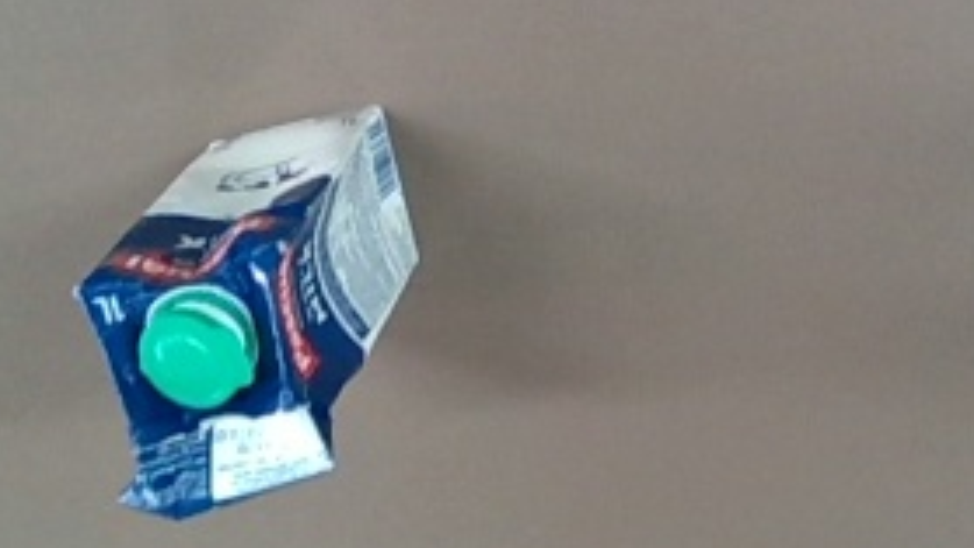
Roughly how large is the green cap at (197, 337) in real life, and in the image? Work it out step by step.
True span ≈ 3.4 cm
Edges: (197, 287), (197, 406)
Span in the image = 406 - 287 = 119 px
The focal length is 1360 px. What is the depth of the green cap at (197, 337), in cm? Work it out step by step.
Distance from the camera = focal length · true span / span in the image = 1360 · 3.4 / 119 = 38.9 cm
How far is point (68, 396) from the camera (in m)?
0.590
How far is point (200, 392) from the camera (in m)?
0.387
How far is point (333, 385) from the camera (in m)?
0.430
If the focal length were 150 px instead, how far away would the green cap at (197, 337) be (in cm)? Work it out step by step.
Distance from the camera = focal length · true span / span in the image = 150 · 3.4 / 119 = 4.3 cm
